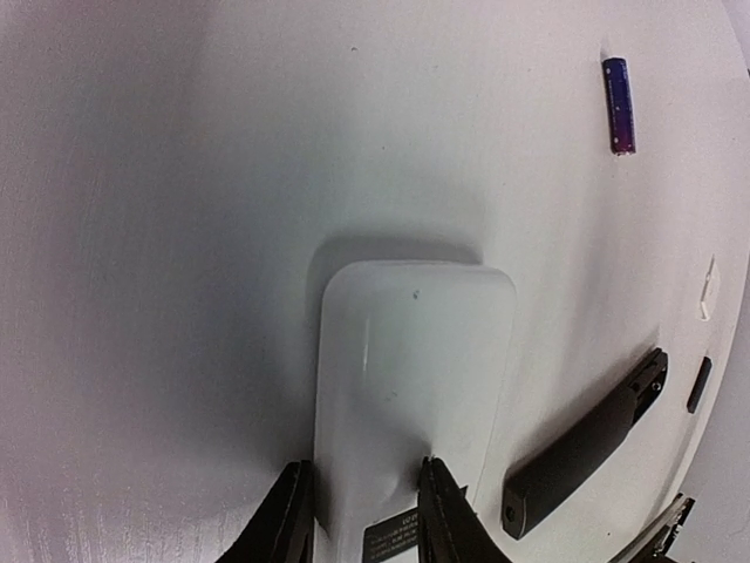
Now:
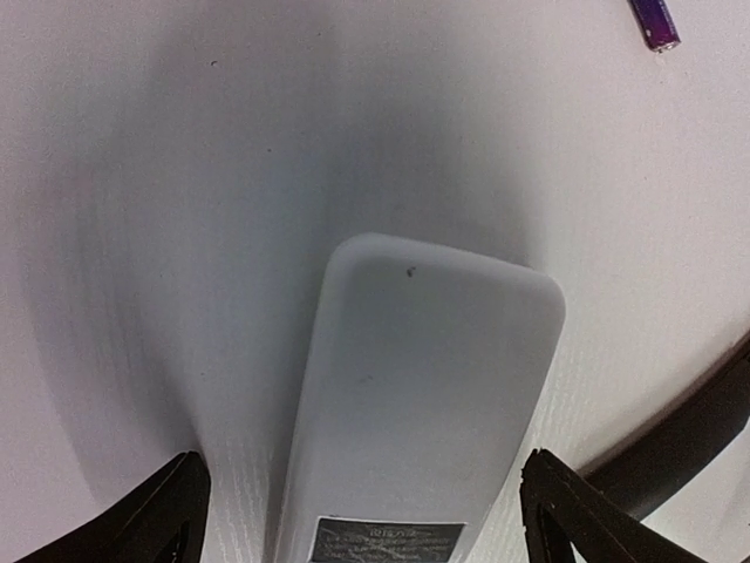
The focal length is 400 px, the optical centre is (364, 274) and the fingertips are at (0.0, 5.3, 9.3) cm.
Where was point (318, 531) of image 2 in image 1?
[364, 541]
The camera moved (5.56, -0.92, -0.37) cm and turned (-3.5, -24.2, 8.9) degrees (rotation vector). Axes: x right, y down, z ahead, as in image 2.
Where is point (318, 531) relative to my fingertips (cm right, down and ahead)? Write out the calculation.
In image 1: (364, 541)
Lens distortion: large, but it has little effect on this depth
Without the rotation = (364, 541) rotated by (3.5, 24.2, -8.9) degrees = (585, 518)
Parallax in x = 585 − 318 = 267 px
Pixels from centre = 585 − 364 = 221 px
Depth = (focal length × move right − pixels from centre × move ahead) / parallax = (400 × 5.56 − 221 × (-0.37)) / 267 = (2224 − (-81.77)) / 267 = 2305.77 / 267 = 8.6 cm
Right of the camera ≈ -1.2 cm
Down from the camera ≈ 6.5 cm
Offset = (right, down, depth) − fingertips = (-1.2, 6.5, 8.6) − (0.0, 5.3, 9.3) = (-1.2, 1.2, -0.7) cm
Would closing now pinch that exact spot? yes
